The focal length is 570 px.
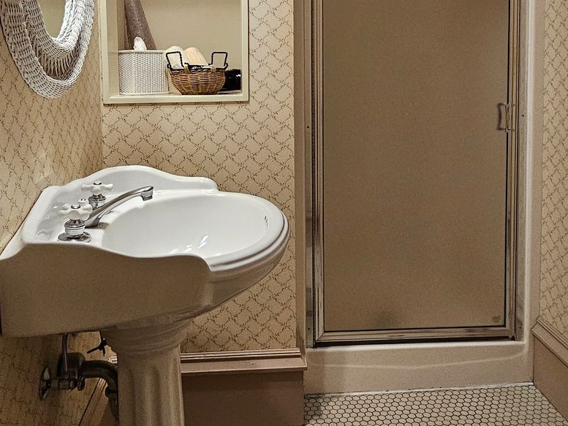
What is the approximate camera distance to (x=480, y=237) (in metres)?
1.99

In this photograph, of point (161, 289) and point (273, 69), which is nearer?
point (161, 289)

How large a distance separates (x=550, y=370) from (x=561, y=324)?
16 centimetres

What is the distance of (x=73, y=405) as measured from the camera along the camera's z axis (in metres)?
1.54

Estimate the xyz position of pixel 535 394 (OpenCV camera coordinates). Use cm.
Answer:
(81, 55, 202)

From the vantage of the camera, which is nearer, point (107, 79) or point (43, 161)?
point (43, 161)

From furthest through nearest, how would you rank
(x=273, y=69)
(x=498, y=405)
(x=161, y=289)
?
(x=498, y=405) > (x=273, y=69) > (x=161, y=289)

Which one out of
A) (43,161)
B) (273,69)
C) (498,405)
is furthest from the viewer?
(498,405)

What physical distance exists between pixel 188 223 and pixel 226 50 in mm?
758

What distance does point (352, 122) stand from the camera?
186cm

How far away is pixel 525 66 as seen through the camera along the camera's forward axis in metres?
1.83

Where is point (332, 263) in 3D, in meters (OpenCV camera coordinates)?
(0.16, 0.14, 1.98)

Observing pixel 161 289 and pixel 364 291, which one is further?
pixel 364 291

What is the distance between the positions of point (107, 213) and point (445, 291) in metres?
1.25

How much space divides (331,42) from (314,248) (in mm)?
689

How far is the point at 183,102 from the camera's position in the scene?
1.69 m

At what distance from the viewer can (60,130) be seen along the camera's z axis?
52.8 inches

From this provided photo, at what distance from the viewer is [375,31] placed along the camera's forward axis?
177 centimetres

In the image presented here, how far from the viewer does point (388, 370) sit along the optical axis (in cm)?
203

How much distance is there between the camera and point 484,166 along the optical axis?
6.32ft

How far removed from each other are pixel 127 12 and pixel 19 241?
0.94 metres

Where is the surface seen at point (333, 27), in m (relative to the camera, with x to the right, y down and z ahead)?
(0.16, -0.61, 1.75)

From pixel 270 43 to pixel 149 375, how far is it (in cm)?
94
